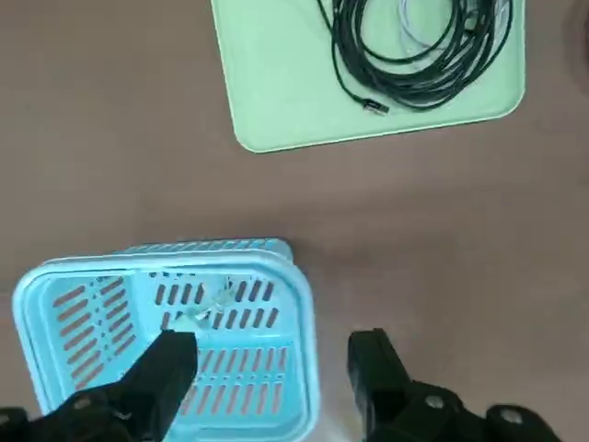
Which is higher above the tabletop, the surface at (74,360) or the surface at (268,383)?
the surface at (74,360)
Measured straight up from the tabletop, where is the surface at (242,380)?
~8.1 cm
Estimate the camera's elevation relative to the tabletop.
~50.3 cm
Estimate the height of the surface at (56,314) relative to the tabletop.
~14.5 cm
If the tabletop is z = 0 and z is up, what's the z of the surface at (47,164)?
~0.0 cm
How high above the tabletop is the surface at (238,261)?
~17.7 cm
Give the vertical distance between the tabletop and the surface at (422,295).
~0.0 cm
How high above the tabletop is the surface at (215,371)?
~6.3 cm
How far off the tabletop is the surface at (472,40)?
~1.5 cm
